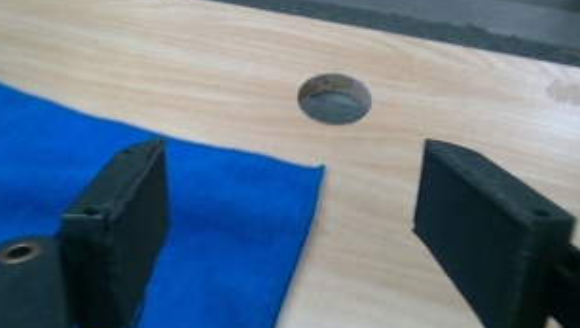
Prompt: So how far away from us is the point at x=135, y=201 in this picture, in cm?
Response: 7.5 centimetres

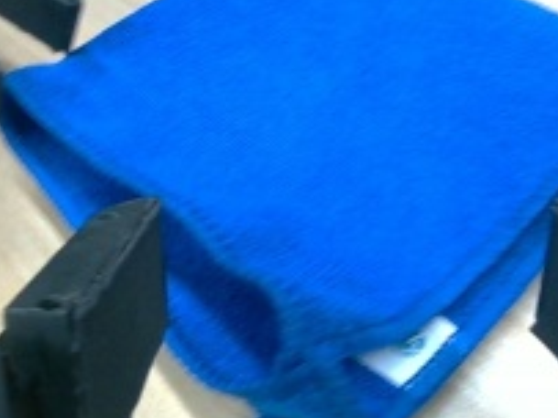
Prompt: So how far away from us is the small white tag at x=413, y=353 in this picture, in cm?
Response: 14.0 centimetres

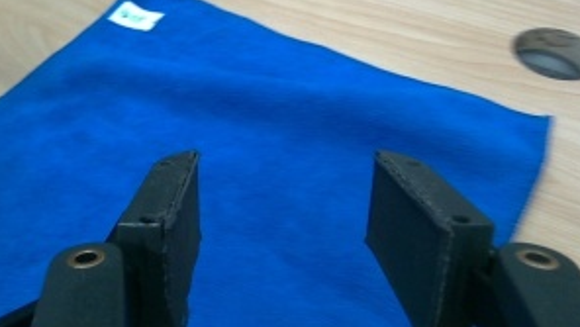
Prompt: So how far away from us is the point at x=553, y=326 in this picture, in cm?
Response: 5.7 centimetres

